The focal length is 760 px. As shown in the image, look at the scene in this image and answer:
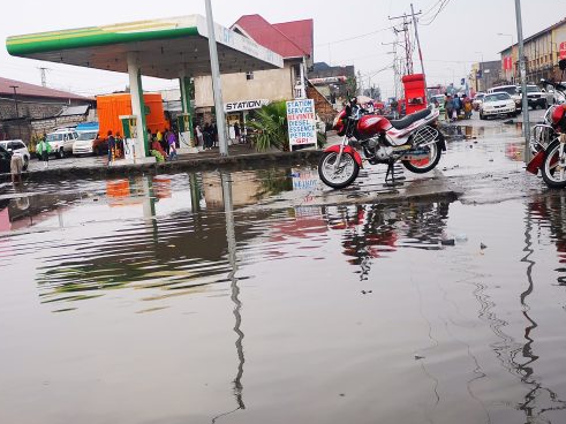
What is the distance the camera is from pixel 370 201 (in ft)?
36.7

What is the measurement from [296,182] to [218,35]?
43.9 feet

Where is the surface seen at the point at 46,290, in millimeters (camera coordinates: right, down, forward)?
(-2018, 673, 6388)

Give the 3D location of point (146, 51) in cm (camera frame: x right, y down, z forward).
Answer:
(-552, -652, 3081)

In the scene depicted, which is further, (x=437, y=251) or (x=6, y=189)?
(x=6, y=189)

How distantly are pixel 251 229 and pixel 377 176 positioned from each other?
674cm

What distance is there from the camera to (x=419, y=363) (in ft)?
12.5

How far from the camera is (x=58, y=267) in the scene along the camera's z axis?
7570 millimetres

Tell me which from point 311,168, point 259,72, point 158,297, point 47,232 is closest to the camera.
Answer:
point 158,297

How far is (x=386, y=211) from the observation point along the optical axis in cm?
1002

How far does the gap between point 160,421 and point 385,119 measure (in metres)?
10.7

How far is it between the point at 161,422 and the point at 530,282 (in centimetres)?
307

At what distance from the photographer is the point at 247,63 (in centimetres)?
4160

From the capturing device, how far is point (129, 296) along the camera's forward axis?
587 centimetres

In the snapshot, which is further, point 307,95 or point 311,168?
point 307,95

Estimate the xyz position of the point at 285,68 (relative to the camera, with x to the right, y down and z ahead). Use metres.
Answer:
(0.14, -11.22, 60.23)

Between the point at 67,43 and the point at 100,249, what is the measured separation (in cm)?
1940

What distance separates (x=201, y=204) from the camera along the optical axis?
43.5ft

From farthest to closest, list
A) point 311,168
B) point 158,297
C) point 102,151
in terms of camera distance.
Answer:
point 102,151
point 311,168
point 158,297

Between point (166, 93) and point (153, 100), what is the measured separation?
2333cm

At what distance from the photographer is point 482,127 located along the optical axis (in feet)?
123

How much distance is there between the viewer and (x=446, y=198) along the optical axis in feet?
35.4

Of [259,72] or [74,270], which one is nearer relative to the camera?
[74,270]
